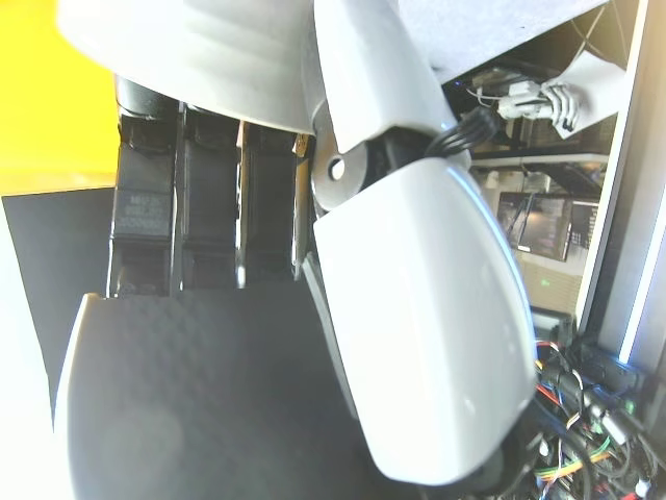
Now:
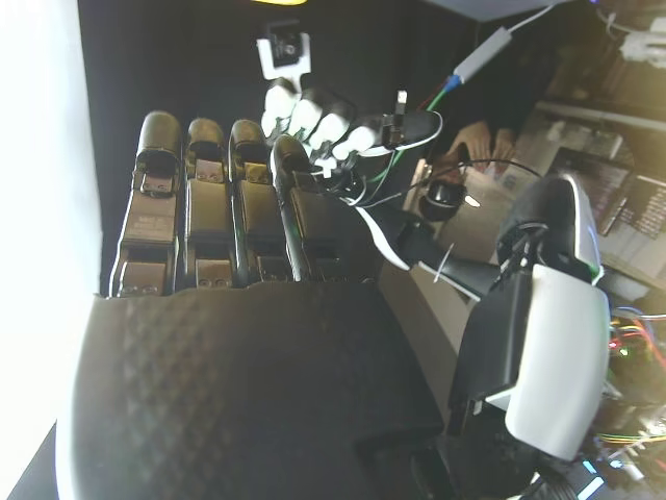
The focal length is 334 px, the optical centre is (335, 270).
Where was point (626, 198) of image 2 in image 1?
[571, 223]
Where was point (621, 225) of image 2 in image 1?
[576, 248]
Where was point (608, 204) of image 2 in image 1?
[557, 232]
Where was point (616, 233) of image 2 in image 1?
[575, 257]
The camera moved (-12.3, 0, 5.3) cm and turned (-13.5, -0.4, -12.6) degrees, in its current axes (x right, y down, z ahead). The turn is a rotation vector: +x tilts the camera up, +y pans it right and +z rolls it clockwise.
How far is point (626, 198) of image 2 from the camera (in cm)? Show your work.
Same point in image 1: (571, 223)
Lens distortion: too large to triangulate
Depth ≈ 154.1 cm
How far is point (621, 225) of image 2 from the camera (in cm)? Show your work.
Same point in image 1: (576, 248)
Lens distortion: too large to triangulate
Depth ≈ 156.0 cm
